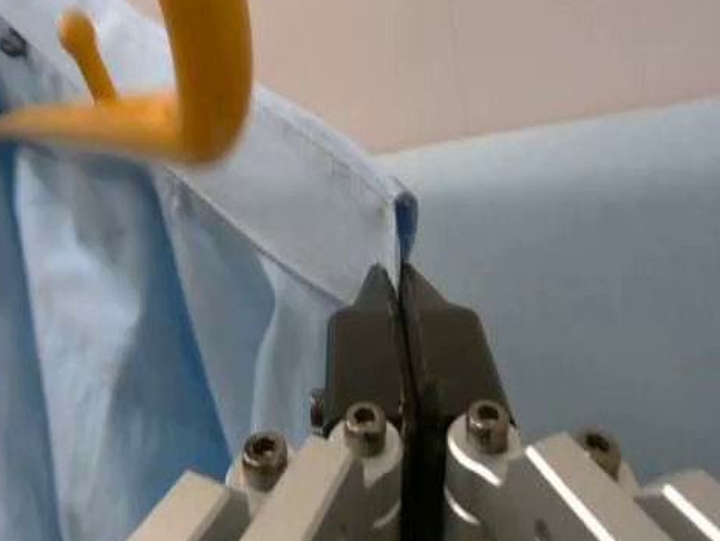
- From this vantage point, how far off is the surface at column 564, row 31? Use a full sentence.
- Looking through the camera, the surface at column 564, row 31 is about 20.9 inches away.
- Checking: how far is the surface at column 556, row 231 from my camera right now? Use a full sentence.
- Looking through the camera, the surface at column 556, row 231 is about 22.0 inches away.
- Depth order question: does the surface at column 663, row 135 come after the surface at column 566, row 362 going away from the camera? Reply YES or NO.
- NO
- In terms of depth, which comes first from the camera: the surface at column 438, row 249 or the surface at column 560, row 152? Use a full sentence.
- Comparing how far the surface at column 438, row 249 and the surface at column 560, row 152 are from the camera, the nearer is the surface at column 560, row 152.
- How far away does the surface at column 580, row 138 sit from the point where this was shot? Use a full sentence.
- The surface at column 580, row 138 is at a depth of 21.5 inches.
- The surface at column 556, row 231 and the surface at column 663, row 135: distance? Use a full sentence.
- A straight line from the surface at column 556, row 231 to the surface at column 663, row 135 would be 4.7 inches long.
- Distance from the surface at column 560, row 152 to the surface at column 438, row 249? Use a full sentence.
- As the crow flies, the surface at column 438, row 249 to the surface at column 560, row 152 is 7.1 inches.
